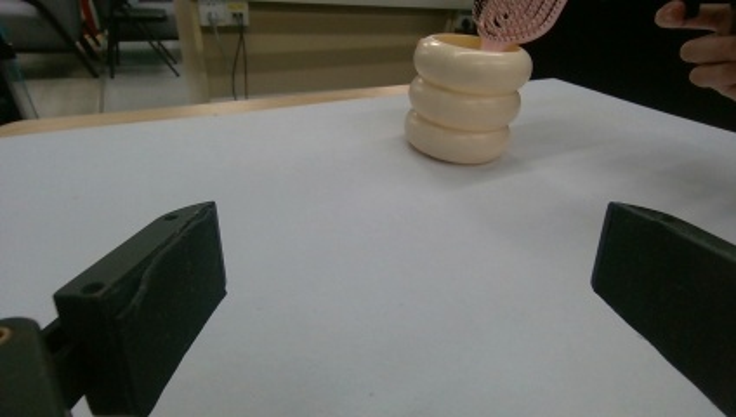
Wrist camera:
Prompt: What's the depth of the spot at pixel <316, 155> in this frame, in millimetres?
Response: 346

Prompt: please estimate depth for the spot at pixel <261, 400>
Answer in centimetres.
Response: 15.4

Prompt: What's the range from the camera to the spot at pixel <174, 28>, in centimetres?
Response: 287.9

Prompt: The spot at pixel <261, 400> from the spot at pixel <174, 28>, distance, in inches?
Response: 134.5

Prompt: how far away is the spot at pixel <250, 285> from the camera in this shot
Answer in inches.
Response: 8.1

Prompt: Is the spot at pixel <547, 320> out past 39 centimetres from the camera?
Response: nope

